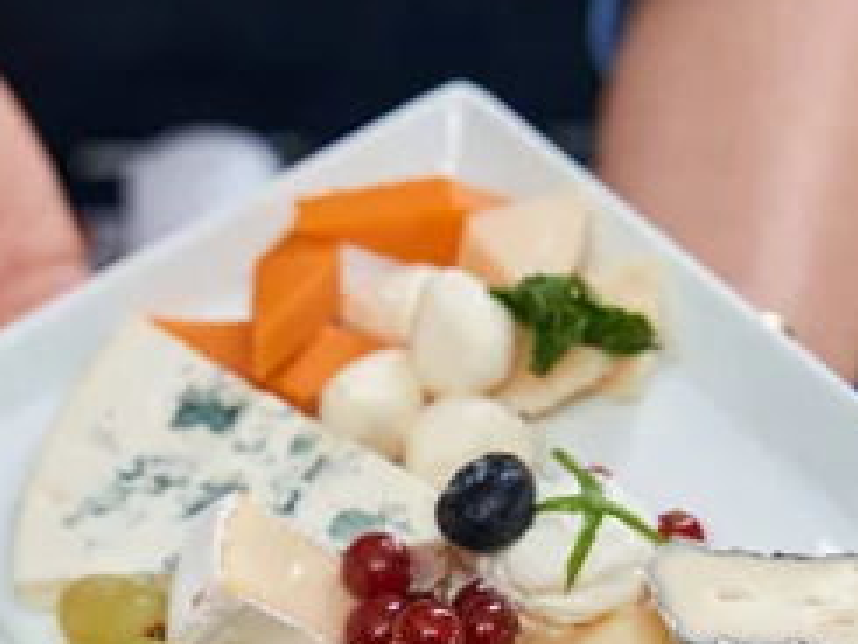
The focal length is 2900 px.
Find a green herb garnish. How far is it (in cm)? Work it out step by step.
Location: (572, 320)
Opposite edges: (492, 292), (660, 341)
Span in the image = √((660 − 492)² + (341 − 292)²) = 175 px
True span ≈ 3.6 cm
Depth = focal length × true span / span in the image = 2900 × 3.6 / 175 = 59.7 cm
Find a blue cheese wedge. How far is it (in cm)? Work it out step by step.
Location: (187, 467)
Opposite edges: (33, 474), (421, 481)
Span in the image = √((421 − 33)² + (481 − 474)²) = 388 px
True span ≈ 7.9 cm
Depth = focal length × true span / span in the image = 2900 × 7.9 / 388 = 59.0 cm
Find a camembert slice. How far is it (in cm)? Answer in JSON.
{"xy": [828, 621], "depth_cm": 53.7}
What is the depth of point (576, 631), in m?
0.55
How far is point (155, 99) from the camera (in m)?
0.85
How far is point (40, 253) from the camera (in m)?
0.70
